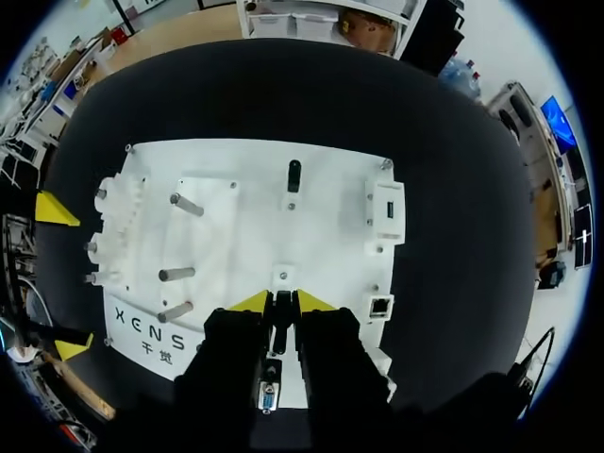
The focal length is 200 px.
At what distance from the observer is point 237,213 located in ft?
0.507

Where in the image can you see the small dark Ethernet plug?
(281, 326)

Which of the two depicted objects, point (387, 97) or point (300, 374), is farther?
point (387, 97)

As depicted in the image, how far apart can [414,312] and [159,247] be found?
0.240m

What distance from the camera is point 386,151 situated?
6.82 inches

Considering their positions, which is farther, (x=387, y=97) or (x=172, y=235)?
(x=387, y=97)

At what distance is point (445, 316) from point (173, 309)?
0.251 metres

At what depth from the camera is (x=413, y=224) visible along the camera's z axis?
161 millimetres

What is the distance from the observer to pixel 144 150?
16.6 cm

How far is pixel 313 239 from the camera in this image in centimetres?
15.2

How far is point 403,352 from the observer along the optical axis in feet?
0.456

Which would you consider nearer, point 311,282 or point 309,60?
point 311,282

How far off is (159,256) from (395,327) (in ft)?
0.723

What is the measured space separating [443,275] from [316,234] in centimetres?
13.9

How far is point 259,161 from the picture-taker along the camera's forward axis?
16.3cm

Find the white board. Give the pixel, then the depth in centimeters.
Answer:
(326, 227), 15.3 centimeters

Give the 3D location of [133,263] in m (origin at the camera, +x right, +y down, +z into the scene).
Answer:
(-0.152, 0.041, 0.145)

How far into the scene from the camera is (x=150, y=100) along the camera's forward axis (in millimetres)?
189

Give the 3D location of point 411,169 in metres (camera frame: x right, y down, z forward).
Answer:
(0.120, -0.052, 0.170)
